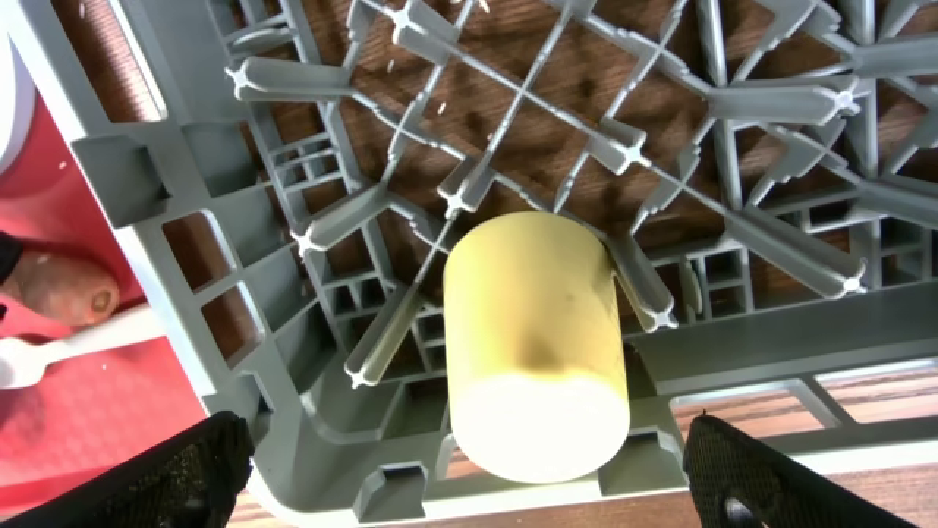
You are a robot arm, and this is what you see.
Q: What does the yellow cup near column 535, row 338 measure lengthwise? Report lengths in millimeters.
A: Best guess, 95 mm.
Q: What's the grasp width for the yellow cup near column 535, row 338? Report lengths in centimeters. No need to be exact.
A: roughly 6 cm
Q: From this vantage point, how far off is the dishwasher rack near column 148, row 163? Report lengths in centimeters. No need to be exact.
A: Somewhere near 17 cm.
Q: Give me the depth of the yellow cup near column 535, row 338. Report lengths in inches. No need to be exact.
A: That's 6 in.
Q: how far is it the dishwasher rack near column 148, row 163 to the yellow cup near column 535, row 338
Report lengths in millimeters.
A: Roughly 152 mm in a straight line.
